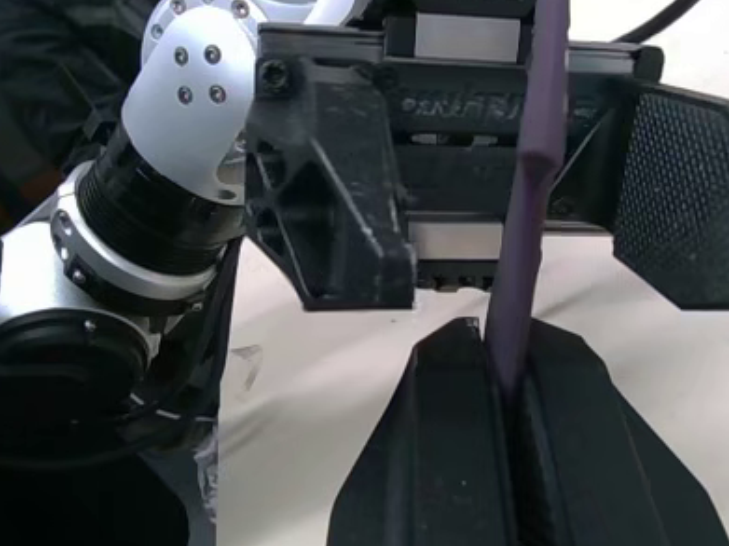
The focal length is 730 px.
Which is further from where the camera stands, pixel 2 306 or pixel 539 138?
pixel 2 306

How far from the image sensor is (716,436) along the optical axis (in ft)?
0.75

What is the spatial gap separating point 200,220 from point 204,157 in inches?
1.28

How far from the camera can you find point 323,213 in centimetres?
9.5

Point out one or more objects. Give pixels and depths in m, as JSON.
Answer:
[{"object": "dark purple strap", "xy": [532, 179], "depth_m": 0.076}]

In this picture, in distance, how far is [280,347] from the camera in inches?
15.12

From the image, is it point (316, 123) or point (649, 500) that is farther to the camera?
point (316, 123)

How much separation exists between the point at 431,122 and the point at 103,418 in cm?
25.7

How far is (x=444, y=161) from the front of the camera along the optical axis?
0.445 ft

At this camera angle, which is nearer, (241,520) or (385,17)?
(385,17)

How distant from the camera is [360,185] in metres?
0.08

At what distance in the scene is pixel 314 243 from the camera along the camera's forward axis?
3.94 inches

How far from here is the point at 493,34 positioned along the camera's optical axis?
0.438ft

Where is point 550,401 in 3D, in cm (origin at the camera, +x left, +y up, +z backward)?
(-1.8, -1.2, -7.1)

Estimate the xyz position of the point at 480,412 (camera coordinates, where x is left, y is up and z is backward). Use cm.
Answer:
(-1.1, -1.3, -7.0)

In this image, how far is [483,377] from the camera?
7.4 centimetres

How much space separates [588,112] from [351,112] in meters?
0.05
